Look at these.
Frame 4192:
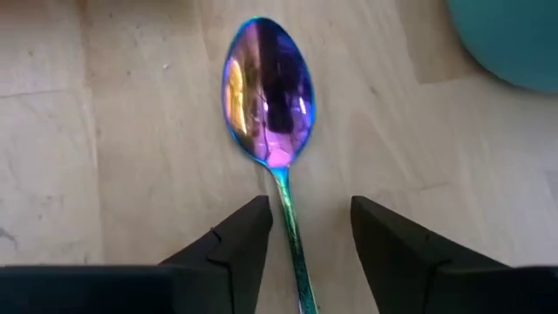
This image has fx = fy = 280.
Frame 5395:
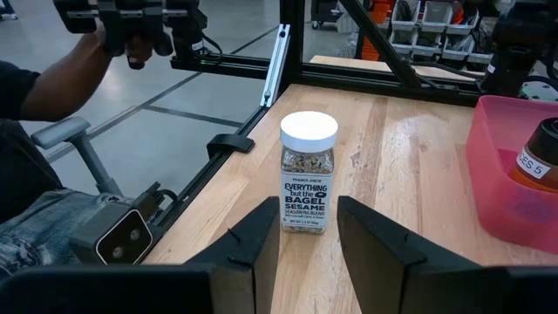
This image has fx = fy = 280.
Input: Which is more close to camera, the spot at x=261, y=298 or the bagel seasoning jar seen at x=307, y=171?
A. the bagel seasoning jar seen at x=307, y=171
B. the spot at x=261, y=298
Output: B
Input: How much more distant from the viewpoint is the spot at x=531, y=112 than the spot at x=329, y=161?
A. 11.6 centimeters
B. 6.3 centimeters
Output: A
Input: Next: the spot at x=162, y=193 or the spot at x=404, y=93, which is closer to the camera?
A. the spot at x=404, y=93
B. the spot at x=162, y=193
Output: B
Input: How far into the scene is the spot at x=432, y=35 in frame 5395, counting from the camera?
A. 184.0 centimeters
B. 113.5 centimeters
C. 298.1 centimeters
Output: A
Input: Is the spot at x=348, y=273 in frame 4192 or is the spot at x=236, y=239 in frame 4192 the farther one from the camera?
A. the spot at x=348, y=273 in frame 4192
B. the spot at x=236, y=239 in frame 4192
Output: A
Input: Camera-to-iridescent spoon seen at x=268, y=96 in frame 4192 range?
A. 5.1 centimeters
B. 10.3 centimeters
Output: B
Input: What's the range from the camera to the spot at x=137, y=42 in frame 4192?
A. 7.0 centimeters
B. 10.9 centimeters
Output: B
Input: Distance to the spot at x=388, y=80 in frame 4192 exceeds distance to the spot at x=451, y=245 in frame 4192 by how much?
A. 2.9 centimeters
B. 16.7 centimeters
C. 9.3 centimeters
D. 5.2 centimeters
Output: D
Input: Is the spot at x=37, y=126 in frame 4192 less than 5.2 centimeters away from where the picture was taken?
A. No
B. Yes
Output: A
